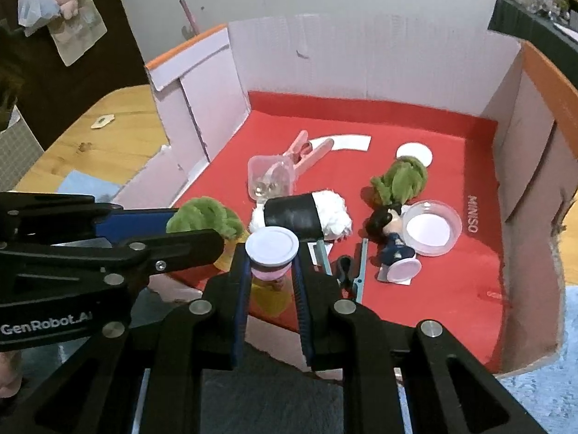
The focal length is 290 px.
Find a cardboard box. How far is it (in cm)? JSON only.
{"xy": [508, 129], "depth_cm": 17.9}
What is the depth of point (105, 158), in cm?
34.0
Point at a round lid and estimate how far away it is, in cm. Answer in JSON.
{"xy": [270, 246], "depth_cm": 11.0}
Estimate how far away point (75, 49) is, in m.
1.074
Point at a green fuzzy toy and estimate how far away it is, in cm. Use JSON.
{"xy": [406, 177], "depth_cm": 17.4}
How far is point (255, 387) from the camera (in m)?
0.125
